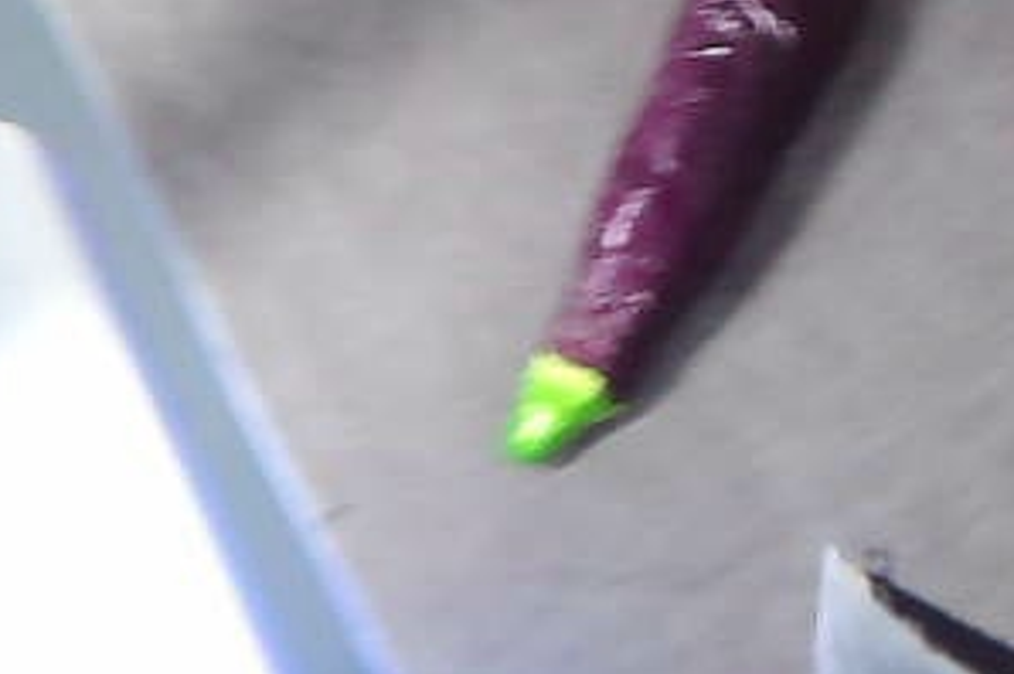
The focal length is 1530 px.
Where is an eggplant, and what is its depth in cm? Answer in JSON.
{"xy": [699, 148], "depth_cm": 37.9}
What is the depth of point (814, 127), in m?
0.402
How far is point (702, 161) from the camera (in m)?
0.380
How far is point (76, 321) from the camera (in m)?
0.495
